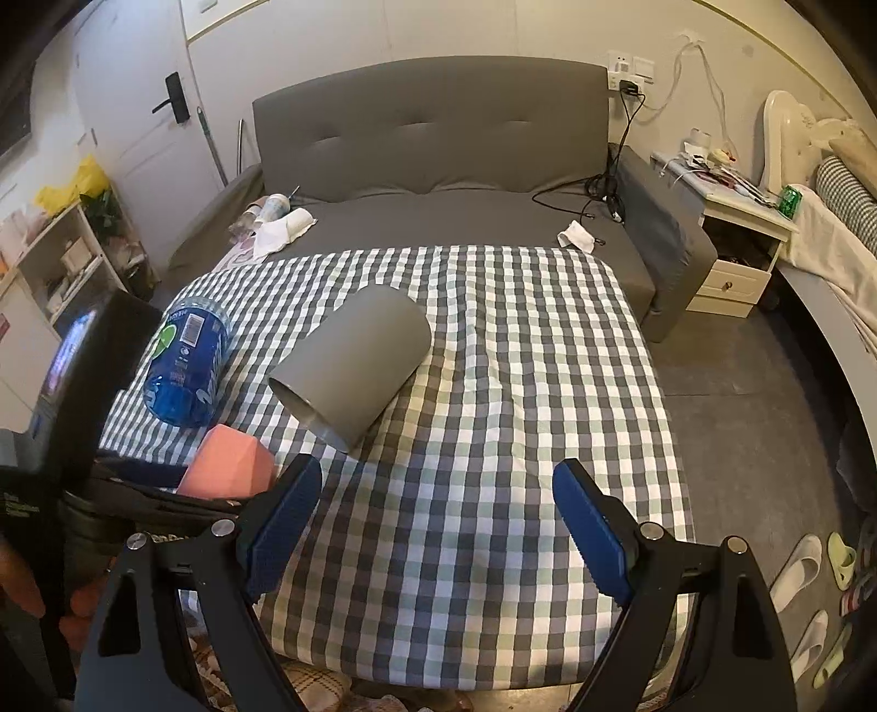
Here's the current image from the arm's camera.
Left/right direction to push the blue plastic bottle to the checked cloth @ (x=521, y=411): right.
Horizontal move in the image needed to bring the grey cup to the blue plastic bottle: left.
